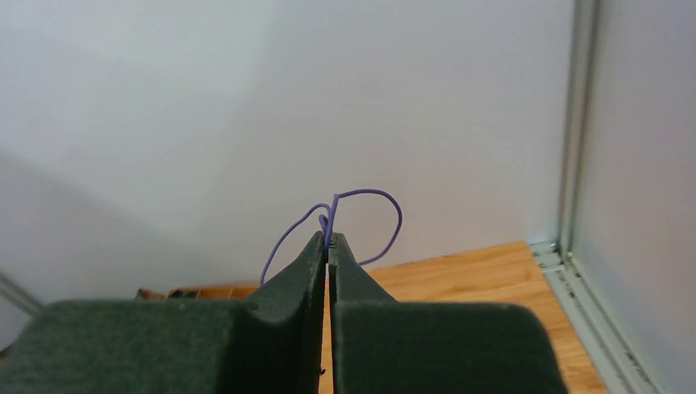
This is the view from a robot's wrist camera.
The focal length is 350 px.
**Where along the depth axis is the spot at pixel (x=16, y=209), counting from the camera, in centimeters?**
Close to 68.7 centimeters.

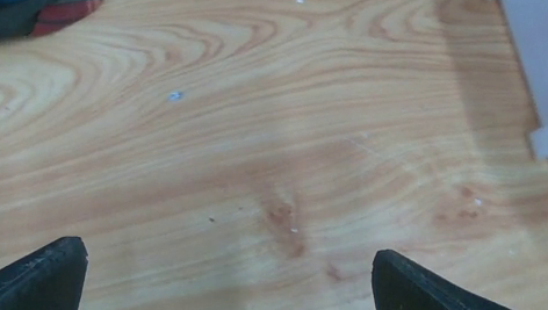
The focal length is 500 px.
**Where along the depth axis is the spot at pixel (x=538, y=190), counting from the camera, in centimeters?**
Close to 25.8 centimeters.

